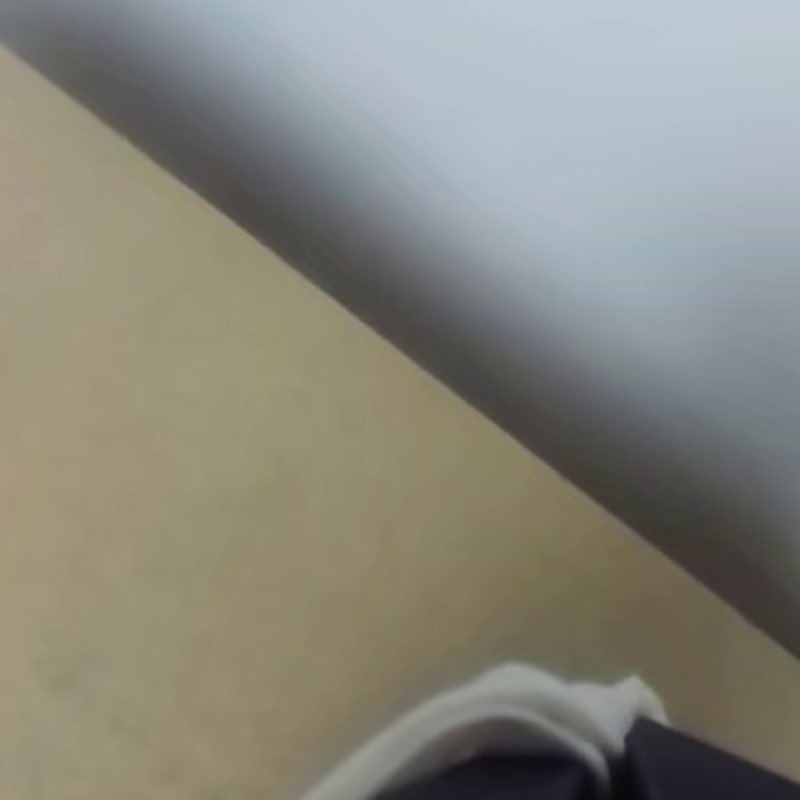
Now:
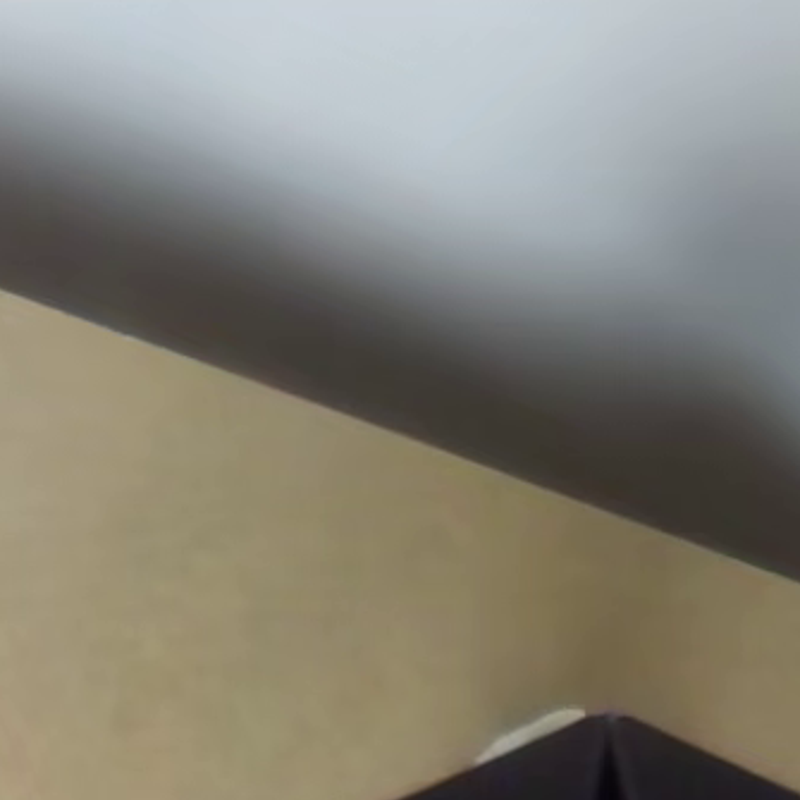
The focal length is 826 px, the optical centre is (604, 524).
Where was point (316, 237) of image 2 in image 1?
[361, 204]
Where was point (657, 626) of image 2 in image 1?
[546, 550]
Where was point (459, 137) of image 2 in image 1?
[503, 148]
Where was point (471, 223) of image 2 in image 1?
[494, 226]
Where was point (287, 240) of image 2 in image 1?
[336, 199]
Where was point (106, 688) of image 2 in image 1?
[107, 423]
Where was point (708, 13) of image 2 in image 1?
[734, 92]
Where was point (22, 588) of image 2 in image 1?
[71, 336]
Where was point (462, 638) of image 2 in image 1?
[383, 493]
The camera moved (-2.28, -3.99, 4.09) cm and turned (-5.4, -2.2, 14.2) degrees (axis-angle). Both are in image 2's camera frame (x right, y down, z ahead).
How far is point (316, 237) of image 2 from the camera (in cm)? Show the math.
Match in image 1: (361, 204)
Lens distortion: too large to triangulate
Depth ≈ 36.7 cm
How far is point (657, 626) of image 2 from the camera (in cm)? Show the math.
Match in image 1: (546, 550)
Lens distortion: small
With the camera's turn undone = (546, 550) rotated by (5.4, 2.2, -14.2) degrees = (576, 482)
Disparity in y = 482 - 626 = -144 px
Pixels from centre = 482 - 524 = -42 px
Depth = (focal length * move down - pixels from centre * move ahead) / disparity = (826 * (-3.99) - (-42) * 4.09) / (-144) = (-3295.74 - (-171.78)) / (-144) = -3123.96 / (-144) = 21.7 cm
